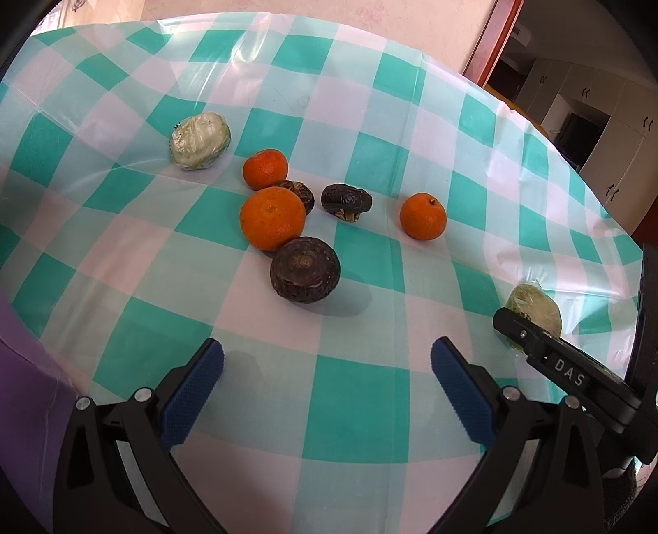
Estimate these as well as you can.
How wide does the dark round fruit measure? Report lengths in centimetres. Leave out the unit.
Answer:
3.9
